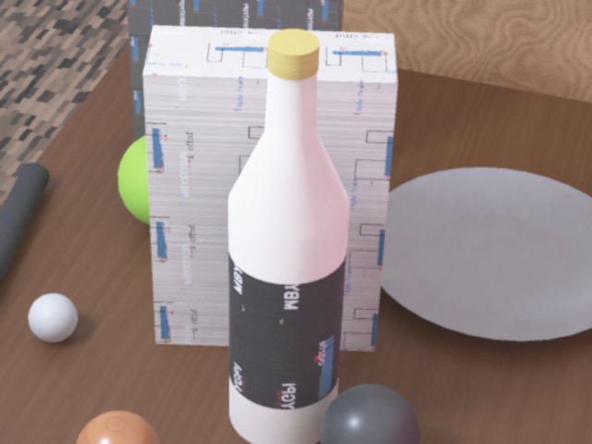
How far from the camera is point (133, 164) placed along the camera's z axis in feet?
3.612

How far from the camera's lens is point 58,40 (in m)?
2.681

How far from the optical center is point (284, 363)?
2.942 ft

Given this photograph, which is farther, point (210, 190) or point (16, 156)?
point (16, 156)

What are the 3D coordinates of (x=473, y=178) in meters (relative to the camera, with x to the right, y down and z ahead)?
(0.152, -0.037, 1.181)

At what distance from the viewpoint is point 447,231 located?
1.141m

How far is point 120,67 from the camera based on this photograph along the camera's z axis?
134.1 cm

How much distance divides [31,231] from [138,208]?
9.6cm

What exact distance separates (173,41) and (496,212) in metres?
0.368

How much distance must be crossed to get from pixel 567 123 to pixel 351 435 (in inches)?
19.97

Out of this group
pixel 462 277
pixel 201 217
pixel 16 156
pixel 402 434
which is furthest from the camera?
pixel 16 156

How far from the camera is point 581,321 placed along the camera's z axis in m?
1.038

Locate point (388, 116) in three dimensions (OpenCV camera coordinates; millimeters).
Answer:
(61, -69, 901)

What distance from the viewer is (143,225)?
3.751ft

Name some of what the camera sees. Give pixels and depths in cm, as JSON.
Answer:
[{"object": "plate", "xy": [491, 252], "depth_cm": 112.0}]

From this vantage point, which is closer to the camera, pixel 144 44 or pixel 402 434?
pixel 402 434

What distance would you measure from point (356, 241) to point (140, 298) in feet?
0.655

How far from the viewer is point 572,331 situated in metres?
1.025
